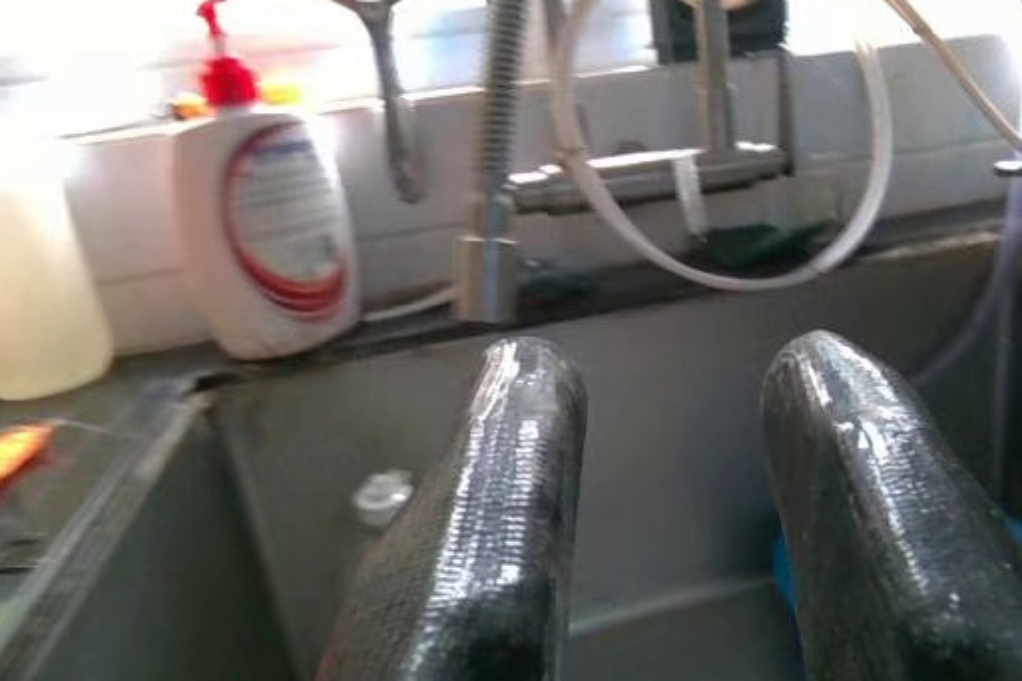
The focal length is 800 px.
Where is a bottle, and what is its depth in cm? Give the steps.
Location: (263, 222)
Opposite edges: (236, 58), (285, 353)
Apparent size = √((285 − 236)² + (353 − 58)²) = 299 px
Actual size ≈ 15.7 cm
Distance = focal length × actual size / apparent size = 800 × 15.7 / 299 = 42.0 cm
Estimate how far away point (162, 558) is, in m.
0.320
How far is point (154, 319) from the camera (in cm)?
46.4
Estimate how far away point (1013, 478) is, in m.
0.565
